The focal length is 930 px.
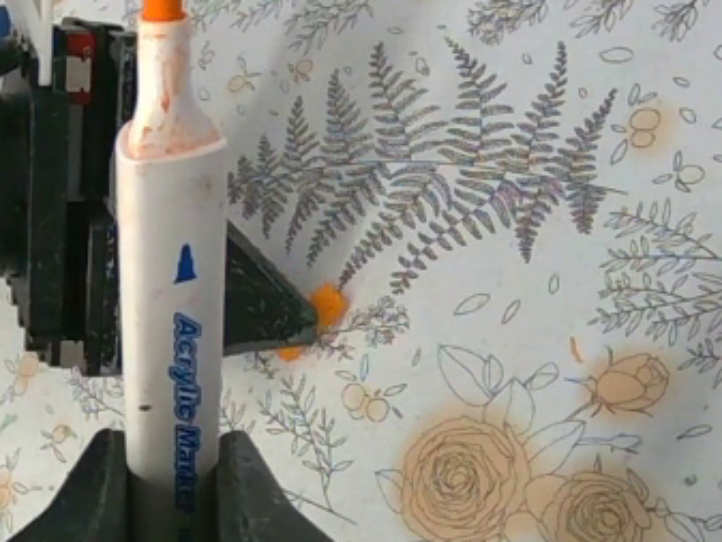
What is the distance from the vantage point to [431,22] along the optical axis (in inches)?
14.38

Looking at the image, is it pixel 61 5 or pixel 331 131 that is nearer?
pixel 331 131

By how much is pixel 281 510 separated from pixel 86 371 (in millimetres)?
182

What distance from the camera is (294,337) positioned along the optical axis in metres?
0.323

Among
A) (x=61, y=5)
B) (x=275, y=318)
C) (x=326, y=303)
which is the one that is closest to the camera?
(x=275, y=318)

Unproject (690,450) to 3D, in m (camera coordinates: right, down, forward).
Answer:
(0.087, 0.049, 0.267)

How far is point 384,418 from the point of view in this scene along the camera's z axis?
0.312 meters

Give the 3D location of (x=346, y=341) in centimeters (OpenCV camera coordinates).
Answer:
(-0.6, 2.5, 33.0)

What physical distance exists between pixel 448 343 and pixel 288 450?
67mm

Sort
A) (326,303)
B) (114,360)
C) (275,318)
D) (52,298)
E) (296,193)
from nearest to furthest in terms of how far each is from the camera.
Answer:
(52,298), (114,360), (275,318), (326,303), (296,193)

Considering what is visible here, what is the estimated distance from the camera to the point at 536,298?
30.4cm

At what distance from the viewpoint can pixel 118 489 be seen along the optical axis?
0.114 metres

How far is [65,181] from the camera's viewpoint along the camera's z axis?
0.811 ft

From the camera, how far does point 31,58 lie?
241 millimetres

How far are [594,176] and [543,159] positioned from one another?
19 mm

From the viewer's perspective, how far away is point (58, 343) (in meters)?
0.257

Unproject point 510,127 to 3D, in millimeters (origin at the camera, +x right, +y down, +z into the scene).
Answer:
(48, -48, 332)

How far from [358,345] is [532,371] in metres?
0.061

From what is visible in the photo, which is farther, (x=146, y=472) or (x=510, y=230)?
(x=510, y=230)

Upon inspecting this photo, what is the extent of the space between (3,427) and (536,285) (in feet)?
0.796

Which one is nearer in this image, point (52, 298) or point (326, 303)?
point (52, 298)

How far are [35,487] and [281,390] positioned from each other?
12.7cm

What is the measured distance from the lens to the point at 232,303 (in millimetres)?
301
